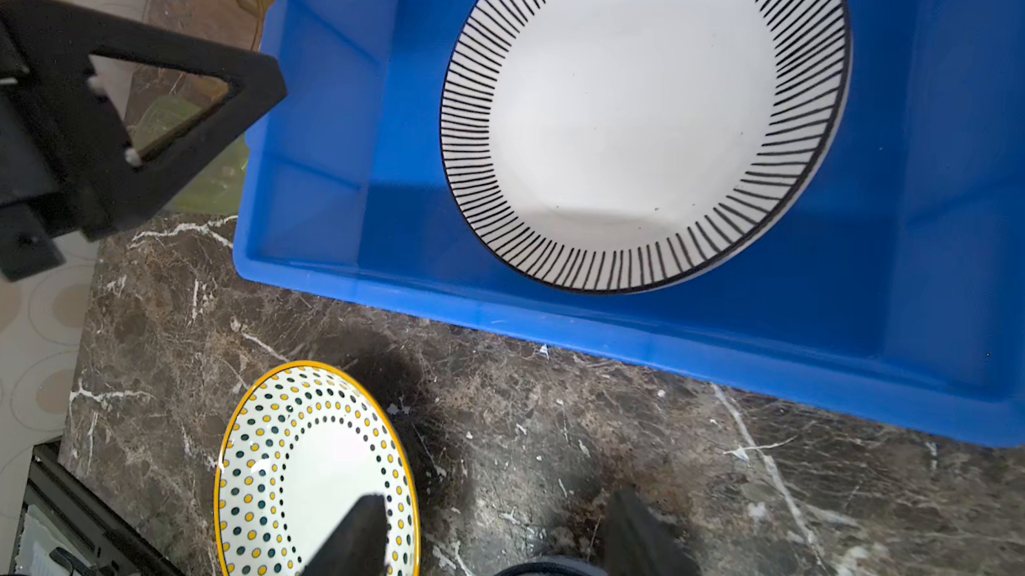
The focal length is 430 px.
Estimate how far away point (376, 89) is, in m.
0.35
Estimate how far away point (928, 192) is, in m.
0.18
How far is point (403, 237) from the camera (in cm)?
33.2
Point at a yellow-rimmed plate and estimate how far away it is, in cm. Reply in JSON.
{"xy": [310, 445], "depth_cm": 35.1}
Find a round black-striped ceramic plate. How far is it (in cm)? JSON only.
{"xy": [650, 71], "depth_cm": 23.2}
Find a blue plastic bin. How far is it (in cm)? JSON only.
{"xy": [900, 308], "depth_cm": 19.5}
